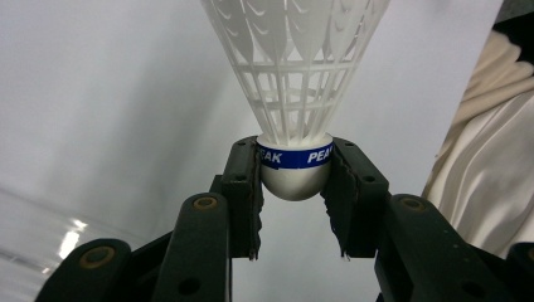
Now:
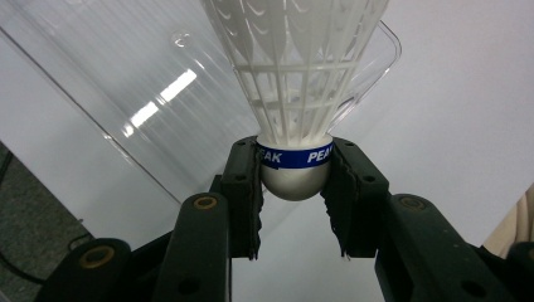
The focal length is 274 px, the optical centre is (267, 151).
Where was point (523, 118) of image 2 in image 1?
hidden
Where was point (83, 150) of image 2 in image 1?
out of view
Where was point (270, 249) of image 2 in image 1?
out of view
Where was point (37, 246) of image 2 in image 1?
out of view
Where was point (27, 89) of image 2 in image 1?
out of view
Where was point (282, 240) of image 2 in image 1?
out of view
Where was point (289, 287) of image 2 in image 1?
out of view
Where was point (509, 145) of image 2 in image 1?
hidden
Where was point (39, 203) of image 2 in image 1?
out of view
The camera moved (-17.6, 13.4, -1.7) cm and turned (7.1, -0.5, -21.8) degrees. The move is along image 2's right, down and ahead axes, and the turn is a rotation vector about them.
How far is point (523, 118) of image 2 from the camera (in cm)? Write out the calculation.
In image 1: hidden, so can't triangulate
Estimated depth ~ 25.5 cm
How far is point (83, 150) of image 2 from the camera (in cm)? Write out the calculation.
In image 1: out of view, so can't triangulate
Estimated depth ~ 20.8 cm
